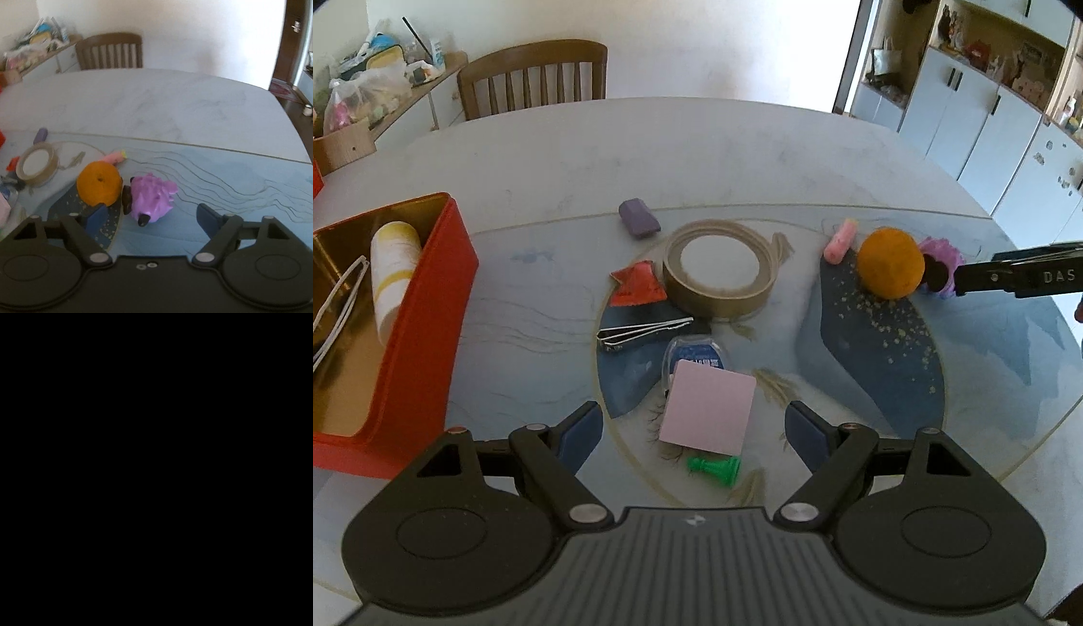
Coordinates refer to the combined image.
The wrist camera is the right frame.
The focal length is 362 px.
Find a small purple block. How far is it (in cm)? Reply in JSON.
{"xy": [639, 218], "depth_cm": 26.6}
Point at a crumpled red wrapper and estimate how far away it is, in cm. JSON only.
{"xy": [638, 285], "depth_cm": 21.2}
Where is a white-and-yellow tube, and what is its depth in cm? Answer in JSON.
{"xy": [392, 270], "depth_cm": 16.5}
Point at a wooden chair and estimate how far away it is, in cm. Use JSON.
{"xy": [534, 56], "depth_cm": 74.2}
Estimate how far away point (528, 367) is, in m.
0.197
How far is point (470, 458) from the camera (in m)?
0.071
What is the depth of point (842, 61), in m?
0.981
